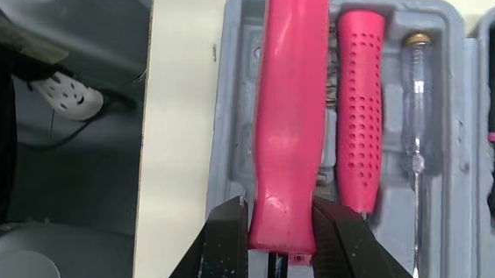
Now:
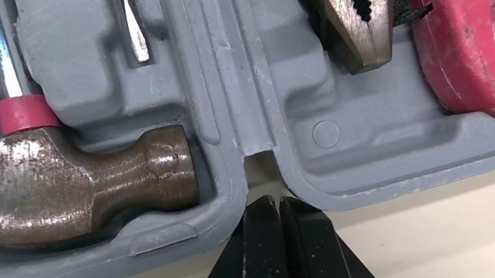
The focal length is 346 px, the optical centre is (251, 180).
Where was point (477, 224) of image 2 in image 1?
out of view
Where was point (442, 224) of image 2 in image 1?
out of view
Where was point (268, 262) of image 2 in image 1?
on the gripper
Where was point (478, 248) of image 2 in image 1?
out of view
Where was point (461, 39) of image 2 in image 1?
out of view
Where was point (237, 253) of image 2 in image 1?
on the gripper
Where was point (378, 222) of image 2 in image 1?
out of view
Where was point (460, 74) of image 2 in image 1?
out of view
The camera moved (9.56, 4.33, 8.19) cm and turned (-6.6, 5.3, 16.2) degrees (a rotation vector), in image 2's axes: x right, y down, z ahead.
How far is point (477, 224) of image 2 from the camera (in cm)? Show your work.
Same point in image 1: out of view, so can't triangulate
Depth by eye: about 11.4 cm
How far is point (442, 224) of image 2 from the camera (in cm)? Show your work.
Same point in image 1: out of view, so can't triangulate
Depth by eye: about 11.2 cm
